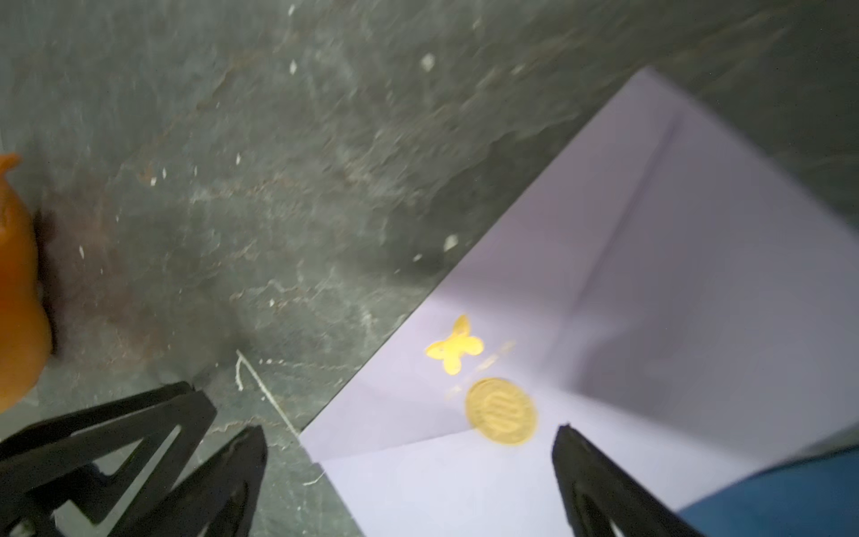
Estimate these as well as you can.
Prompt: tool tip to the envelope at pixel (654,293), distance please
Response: 91 mm

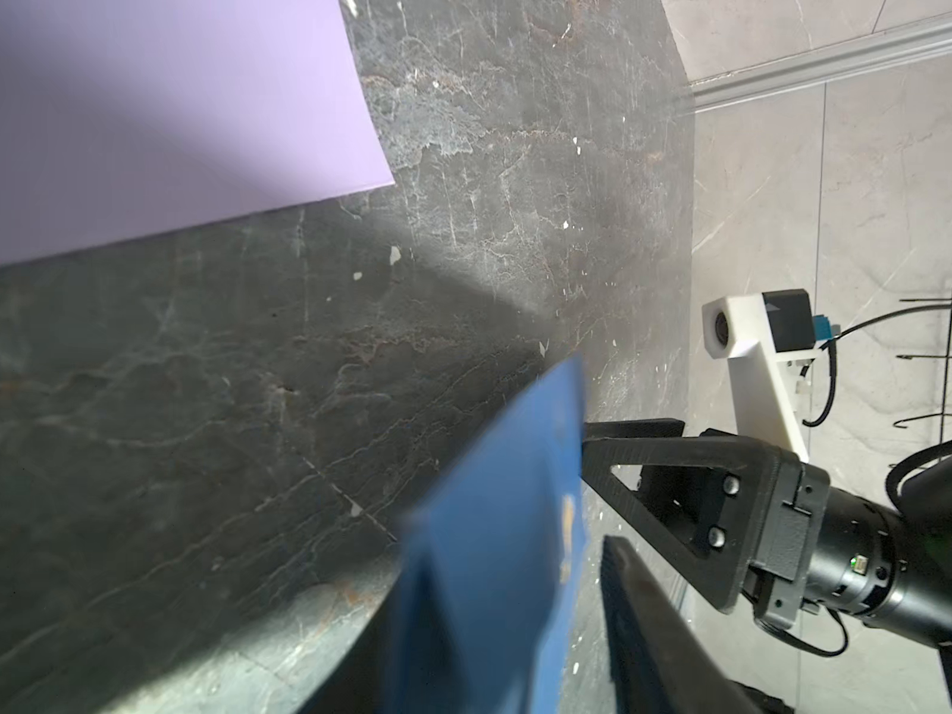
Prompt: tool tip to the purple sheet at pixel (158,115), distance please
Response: 121 mm

